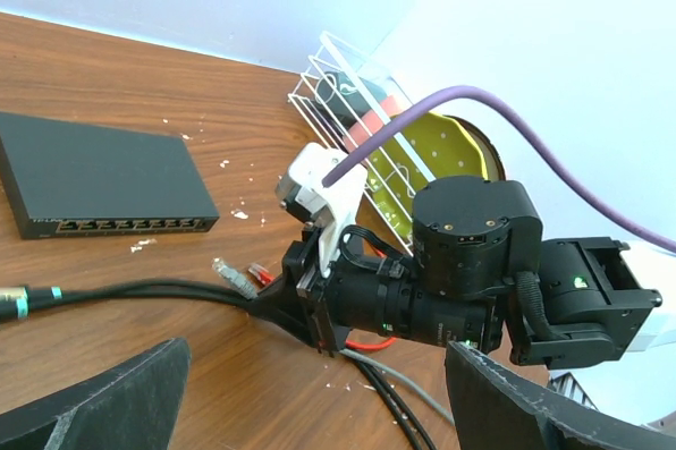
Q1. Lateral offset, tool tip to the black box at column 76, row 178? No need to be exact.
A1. left 19cm

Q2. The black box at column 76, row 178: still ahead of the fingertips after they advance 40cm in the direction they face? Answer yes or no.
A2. no

